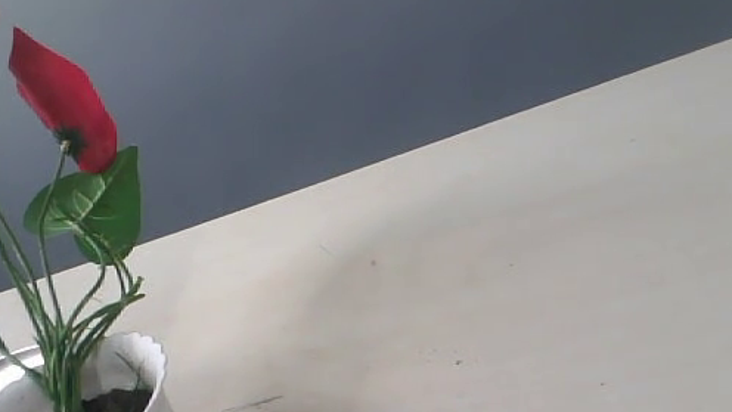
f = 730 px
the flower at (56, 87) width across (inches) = 1.7
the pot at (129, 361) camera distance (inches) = 15.9
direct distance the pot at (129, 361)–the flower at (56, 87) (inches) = 8.1
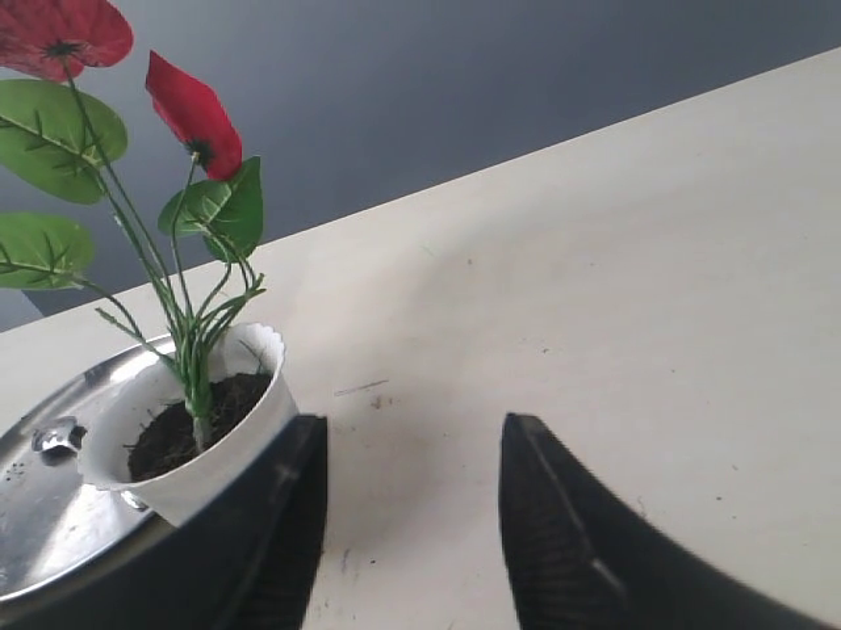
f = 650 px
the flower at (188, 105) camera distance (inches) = 19.2
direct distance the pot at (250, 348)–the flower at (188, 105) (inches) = 8.1
